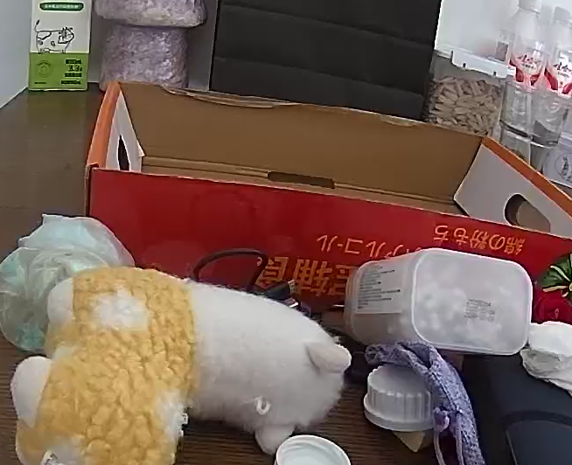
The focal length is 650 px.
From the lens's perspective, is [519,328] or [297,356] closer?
[297,356]

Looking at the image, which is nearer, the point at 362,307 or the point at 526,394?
the point at 526,394

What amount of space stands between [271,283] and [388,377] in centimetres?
9.2

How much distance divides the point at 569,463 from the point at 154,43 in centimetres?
66.5

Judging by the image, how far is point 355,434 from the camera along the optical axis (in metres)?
0.284

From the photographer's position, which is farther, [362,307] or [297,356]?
[362,307]

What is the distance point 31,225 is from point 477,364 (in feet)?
0.958

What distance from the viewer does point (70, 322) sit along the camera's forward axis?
0.230 metres

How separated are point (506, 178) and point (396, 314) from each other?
0.312m

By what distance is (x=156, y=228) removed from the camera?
13.03 inches

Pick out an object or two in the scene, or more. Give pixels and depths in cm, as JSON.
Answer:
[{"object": "open red cardboard box", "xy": [317, 229], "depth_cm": 34.4}, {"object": "milk carton", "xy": [60, 1], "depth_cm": 73.4}, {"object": "navy pouch", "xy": [553, 463], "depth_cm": 24.3}]

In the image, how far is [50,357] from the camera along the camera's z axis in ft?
0.709

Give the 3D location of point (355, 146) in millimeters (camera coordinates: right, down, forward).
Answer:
(63, -77, 579)

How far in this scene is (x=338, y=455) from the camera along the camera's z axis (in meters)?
0.255

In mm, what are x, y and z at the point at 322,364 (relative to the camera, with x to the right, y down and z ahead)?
(15, 51, 253)

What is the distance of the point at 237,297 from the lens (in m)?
0.269

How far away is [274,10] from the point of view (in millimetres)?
755

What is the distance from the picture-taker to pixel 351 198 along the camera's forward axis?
1.114ft
